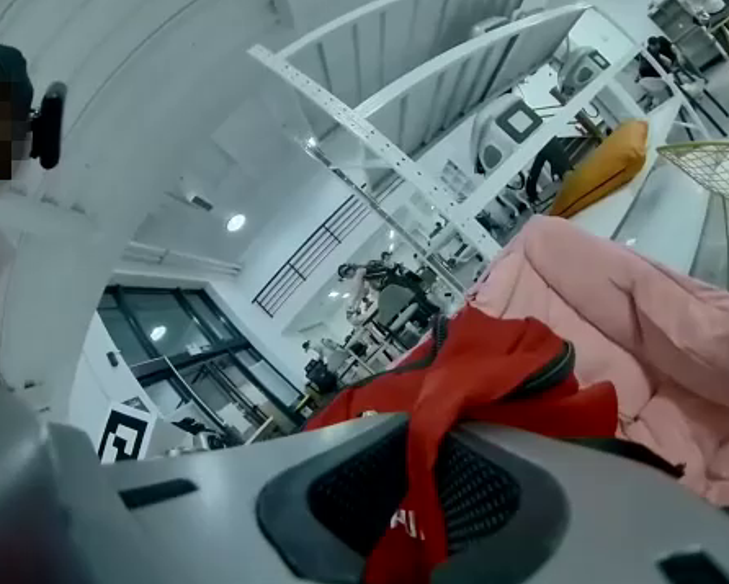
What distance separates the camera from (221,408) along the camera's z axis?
3.73m

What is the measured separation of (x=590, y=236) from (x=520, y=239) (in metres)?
0.18

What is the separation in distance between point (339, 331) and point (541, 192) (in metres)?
5.10

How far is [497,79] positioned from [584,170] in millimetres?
762

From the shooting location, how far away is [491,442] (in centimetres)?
7.0

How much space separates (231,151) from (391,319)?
4188 millimetres

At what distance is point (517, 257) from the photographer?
1.740 feet

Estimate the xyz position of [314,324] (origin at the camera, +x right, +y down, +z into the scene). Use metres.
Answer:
(-1.196, 0.772, 5.941)

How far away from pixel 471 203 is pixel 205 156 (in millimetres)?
4788

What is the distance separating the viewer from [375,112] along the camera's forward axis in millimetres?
620

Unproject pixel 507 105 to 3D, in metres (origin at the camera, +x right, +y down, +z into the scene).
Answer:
(0.541, -0.772, 0.749)

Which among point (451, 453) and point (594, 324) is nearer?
point (451, 453)

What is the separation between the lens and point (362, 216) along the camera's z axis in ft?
19.77

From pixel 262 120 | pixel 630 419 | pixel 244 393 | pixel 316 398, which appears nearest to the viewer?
pixel 630 419

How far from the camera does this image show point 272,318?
6061 mm

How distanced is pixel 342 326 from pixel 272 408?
7.619 feet

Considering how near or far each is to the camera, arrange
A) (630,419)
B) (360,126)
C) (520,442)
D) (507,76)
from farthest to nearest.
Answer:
(507,76)
(360,126)
(630,419)
(520,442)

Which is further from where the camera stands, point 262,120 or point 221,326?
point 221,326

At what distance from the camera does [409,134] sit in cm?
96.8

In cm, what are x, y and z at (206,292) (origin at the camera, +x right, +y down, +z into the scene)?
(-402.4, -0.6, 601.6)

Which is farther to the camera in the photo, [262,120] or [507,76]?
[262,120]

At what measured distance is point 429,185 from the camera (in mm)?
595

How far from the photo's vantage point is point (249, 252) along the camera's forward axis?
6251mm
